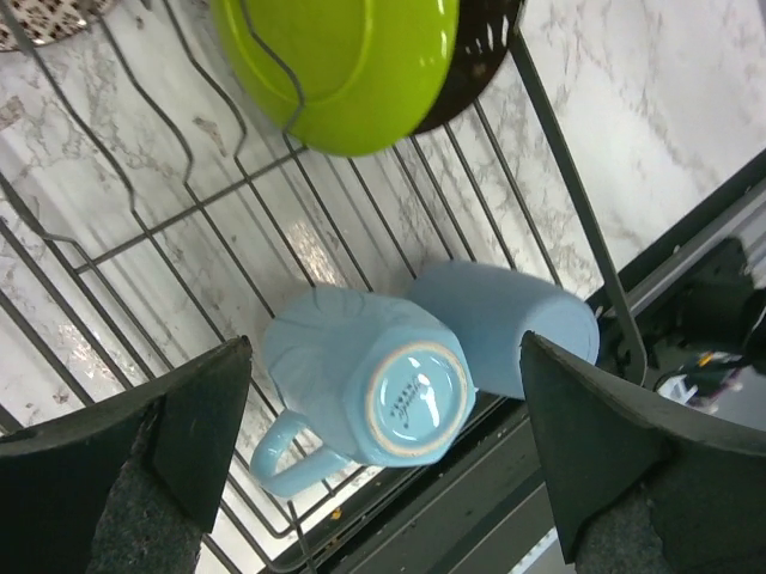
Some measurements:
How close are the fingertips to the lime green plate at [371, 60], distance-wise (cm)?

Roughly 13 centimetres

